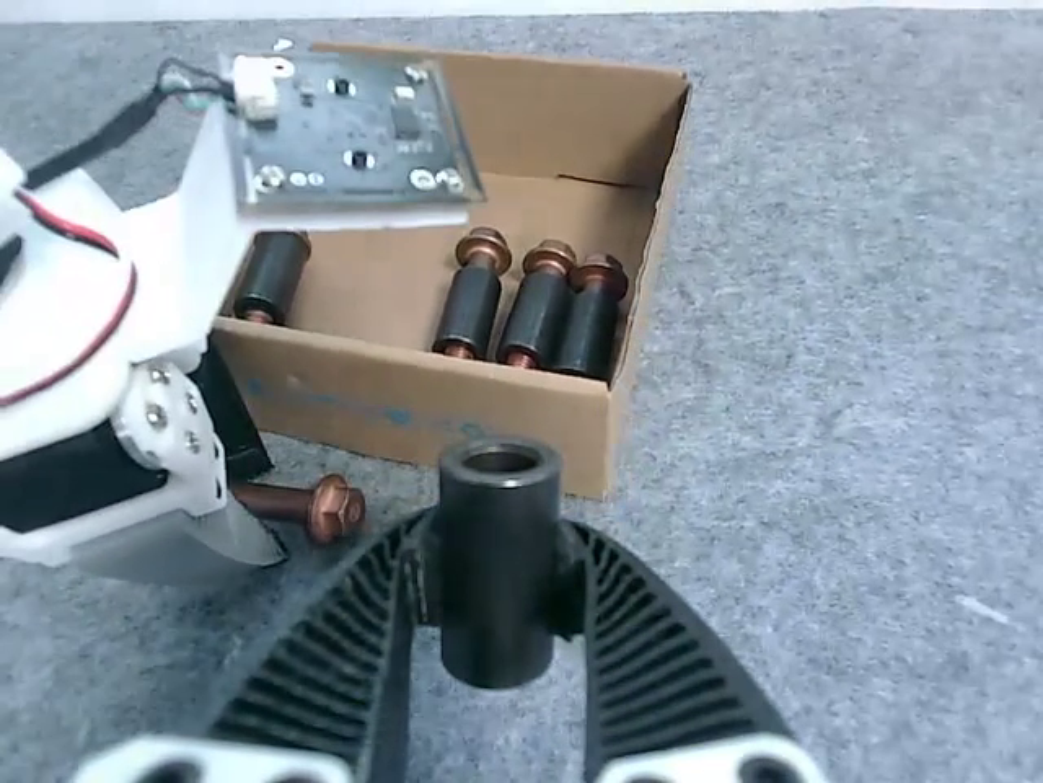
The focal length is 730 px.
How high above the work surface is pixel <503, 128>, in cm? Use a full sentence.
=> Measured up from the work surface, pixel <503, 128> is at 3.0 cm.
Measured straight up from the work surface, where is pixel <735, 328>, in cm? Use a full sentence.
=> Relative to the work surface, the height of pixel <735, 328> is 0.0 cm.
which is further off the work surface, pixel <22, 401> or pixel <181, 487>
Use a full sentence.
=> The one that's higher is pixel <22, 401>.
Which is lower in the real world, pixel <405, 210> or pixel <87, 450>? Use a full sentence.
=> Of pixel <405, 210> and pixel <87, 450>, pixel <87, 450> is lower.
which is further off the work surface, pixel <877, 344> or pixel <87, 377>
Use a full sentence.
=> Of pixel <877, 344> and pixel <87, 377>, pixel <87, 377> is higher.
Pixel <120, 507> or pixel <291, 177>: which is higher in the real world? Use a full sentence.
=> The one that's higher is pixel <291, 177>.
